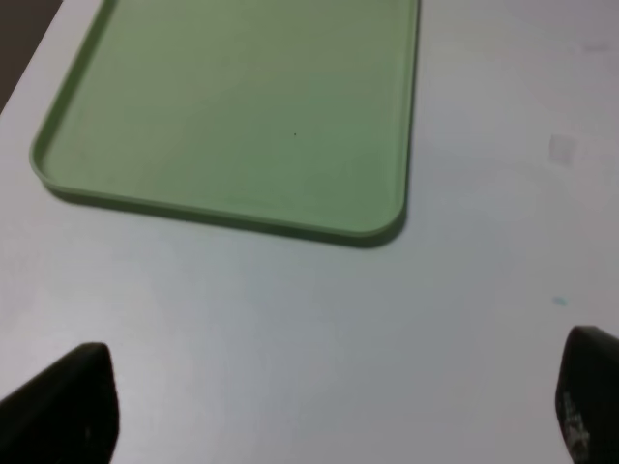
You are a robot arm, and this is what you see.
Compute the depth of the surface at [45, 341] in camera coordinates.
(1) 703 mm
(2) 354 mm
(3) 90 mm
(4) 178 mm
(2)

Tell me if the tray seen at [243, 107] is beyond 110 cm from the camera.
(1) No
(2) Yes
(1)

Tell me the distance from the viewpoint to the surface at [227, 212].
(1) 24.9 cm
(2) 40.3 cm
(2)

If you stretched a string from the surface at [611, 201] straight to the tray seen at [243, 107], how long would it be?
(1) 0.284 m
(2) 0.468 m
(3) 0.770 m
(1)

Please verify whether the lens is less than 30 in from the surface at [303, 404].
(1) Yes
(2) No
(1)

